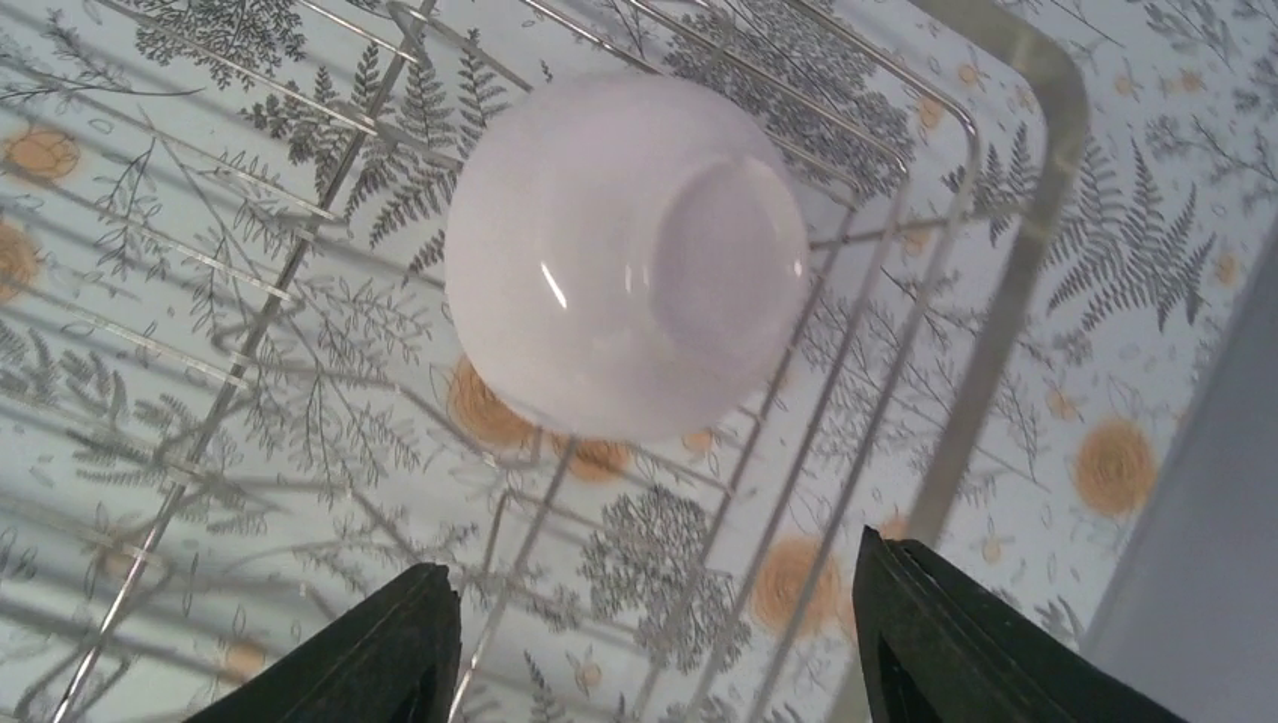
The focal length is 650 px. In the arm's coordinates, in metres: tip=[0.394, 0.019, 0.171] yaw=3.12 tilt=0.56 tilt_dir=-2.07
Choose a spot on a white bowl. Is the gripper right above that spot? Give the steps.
White bowl: at (627, 252)
Going straight down, the gripper lands at: (548, 475)
Error right in the image ≈ 0.007 m
Error up in the image ≈ 0.062 m
Image right, in the arm's axes = (cos(yaw), sin(yaw)) = (cos(3.12), sin(3.12)) = (-1.000, 0.022)
Image up, in the arm's axes = (-sin(yaw), cos(yaw)) = (-0.022, -1.000)
Move = error right × image right + error up × image up = 0.007 × (-1.000, 0.022) + 0.062 × (-0.022, -1.000) = (-0.008, -0.062) m
Target = tip + move = (0.394, 0.019) + (-0.008, -0.062) = (0.386, -0.043) m
Length of the move = √((-0.008)² + (-0.062)²) = 0.063 m
Lined up (within 0.02 m)? 0.063 ≥ 0.02, so no
